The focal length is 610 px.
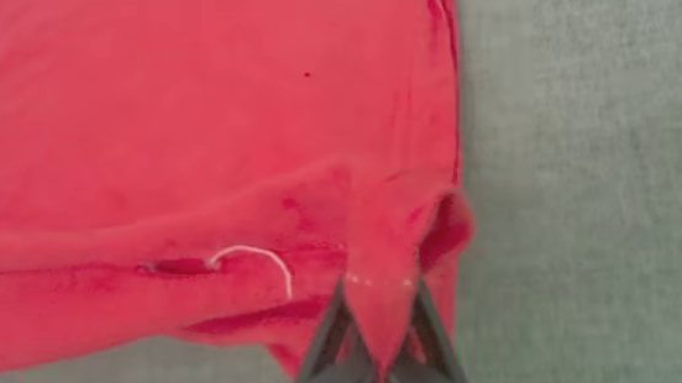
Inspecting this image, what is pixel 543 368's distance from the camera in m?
0.144

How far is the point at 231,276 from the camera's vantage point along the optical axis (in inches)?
6.83

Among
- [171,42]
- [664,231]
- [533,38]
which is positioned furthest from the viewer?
[171,42]

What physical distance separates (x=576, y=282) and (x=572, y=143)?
39mm

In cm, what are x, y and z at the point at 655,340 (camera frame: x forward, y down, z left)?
(13.8, 3.5, -7.3)

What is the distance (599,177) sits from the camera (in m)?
0.158

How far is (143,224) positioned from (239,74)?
0.060 m

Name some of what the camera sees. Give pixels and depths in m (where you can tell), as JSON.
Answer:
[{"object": "red jersey", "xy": [140, 103], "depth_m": 0.227}, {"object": "loose white thread", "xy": [283, 267]}]

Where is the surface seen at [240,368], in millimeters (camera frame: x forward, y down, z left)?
(172, 49, 28)

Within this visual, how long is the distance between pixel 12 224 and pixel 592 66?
0.202m

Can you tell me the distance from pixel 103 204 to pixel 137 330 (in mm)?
49

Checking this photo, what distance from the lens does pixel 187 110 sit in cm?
21.7

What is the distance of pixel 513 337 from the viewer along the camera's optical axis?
15.0 cm

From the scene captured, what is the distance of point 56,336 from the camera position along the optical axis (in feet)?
0.642

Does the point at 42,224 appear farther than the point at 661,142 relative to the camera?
Yes

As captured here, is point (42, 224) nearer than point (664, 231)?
No

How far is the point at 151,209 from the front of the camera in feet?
0.657

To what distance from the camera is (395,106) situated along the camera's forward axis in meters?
0.179
